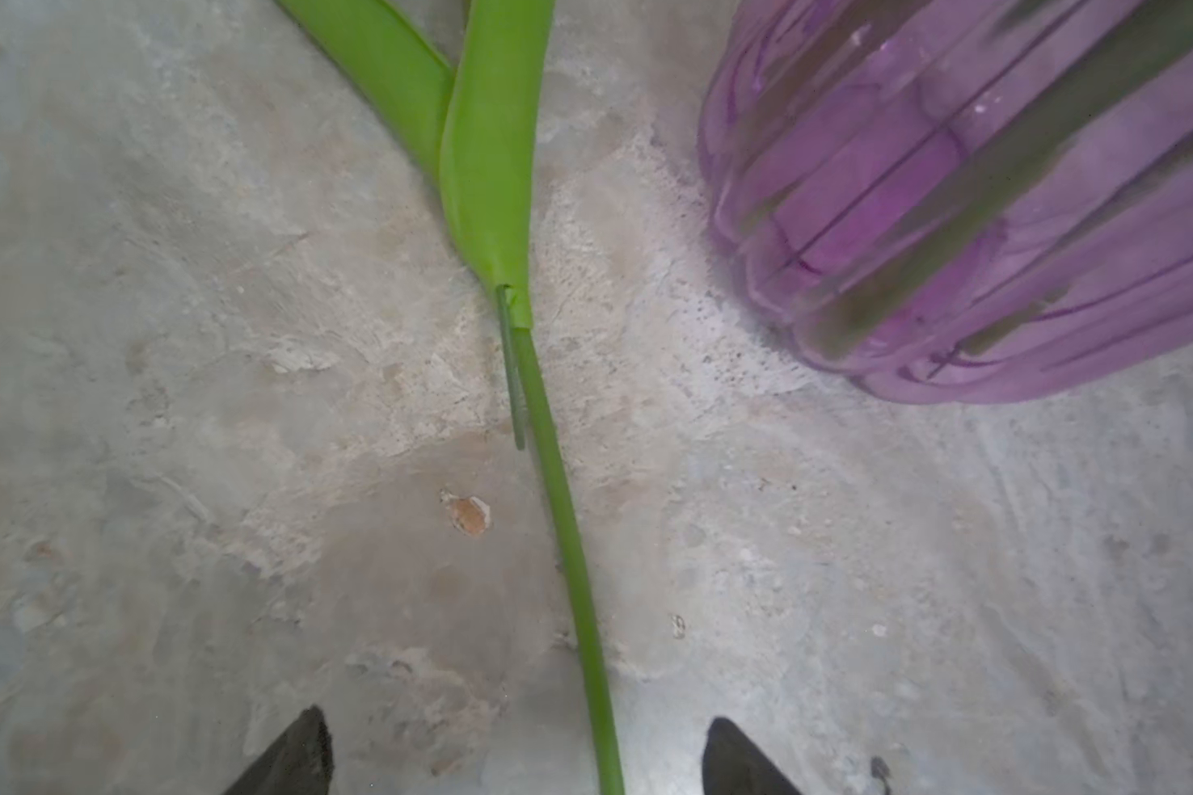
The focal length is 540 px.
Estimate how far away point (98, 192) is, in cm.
12.6
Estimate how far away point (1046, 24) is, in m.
0.068
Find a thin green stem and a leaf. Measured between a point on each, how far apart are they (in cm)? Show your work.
Thin green stem: pixel (545, 438), depth ~ 12.3 cm
Leaf: pixel (362, 31), depth ~ 12.4 cm
Offset in the image plane ~ 9.7 cm
Depth offset = 12.4 - 12.3 = 0.1 cm
Distance = sqrt(offset in the image plane**2 + depth offset**2) = sqrt(9.7**2 + 0.1**2) = 9.7 cm
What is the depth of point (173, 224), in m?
0.127
